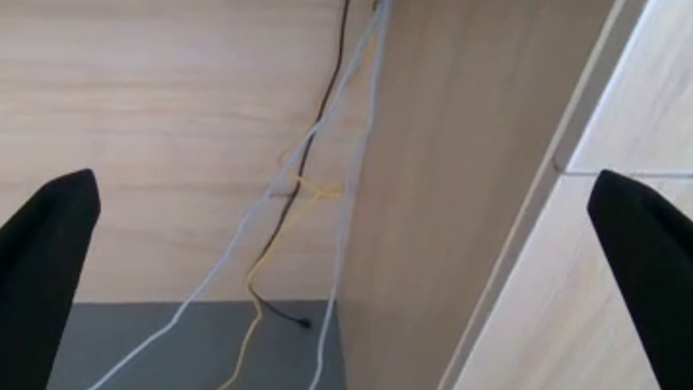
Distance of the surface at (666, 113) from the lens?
41.6 cm.

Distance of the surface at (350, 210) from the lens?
111.7 cm.

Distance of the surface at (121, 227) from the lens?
110.9 cm.

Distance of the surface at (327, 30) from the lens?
88.4 cm.

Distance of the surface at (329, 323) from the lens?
124.6 cm.

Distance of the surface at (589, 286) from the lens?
53.7 cm.

